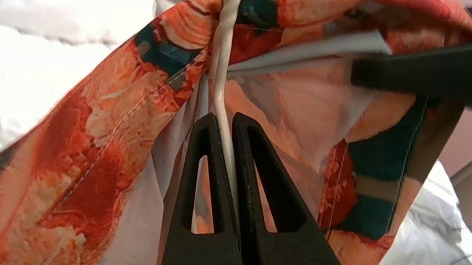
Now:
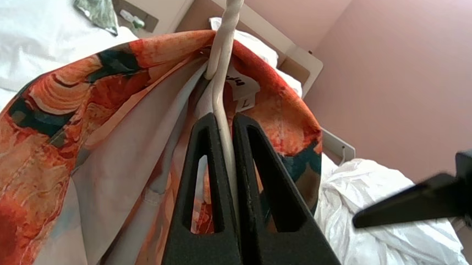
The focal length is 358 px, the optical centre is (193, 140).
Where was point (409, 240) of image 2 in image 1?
hidden
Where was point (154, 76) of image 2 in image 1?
moved
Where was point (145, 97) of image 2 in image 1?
moved
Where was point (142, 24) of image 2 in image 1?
out of view
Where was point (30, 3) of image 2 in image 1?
out of view
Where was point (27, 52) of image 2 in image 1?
out of view
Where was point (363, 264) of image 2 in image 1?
hidden
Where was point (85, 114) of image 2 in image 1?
moved
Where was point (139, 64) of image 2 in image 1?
moved
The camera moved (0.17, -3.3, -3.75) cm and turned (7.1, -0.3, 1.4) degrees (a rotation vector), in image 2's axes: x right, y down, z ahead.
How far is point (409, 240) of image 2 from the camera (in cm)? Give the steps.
Match in image 1: hidden, so can't triangulate
Depth ~ 131.1 cm
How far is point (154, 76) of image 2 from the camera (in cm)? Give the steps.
Match in image 1: it moved, so can't triangulate
Depth ~ 13.2 cm
